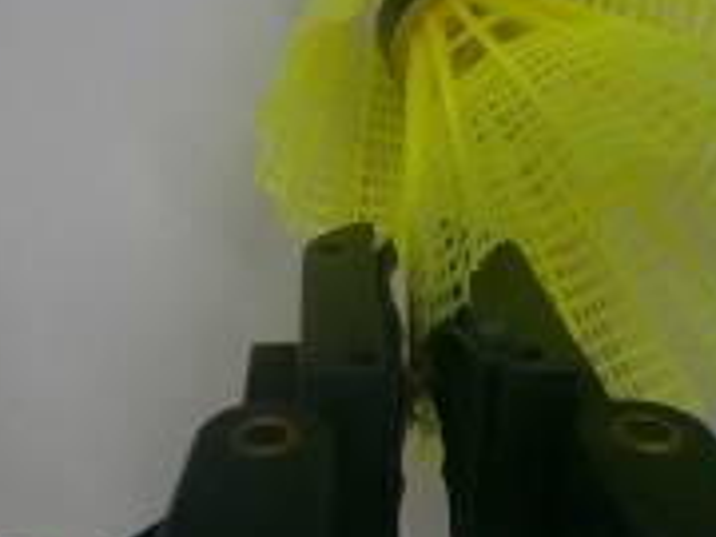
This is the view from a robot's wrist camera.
how much deeper in the frame is the surface at (29,81) than the surface at (527,443)
[millimeters]

Estimated 70 millimetres.

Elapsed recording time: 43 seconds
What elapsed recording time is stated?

43 seconds

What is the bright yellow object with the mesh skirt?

It is a badminton shuttlecock.

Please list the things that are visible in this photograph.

A shuttlecock, gripper jaws and a pale surface.

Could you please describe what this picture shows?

The picture shows the dark jaws of a gripper positioned at the netted skirt of a yellow shuttlecock, against a plain pale grey background.

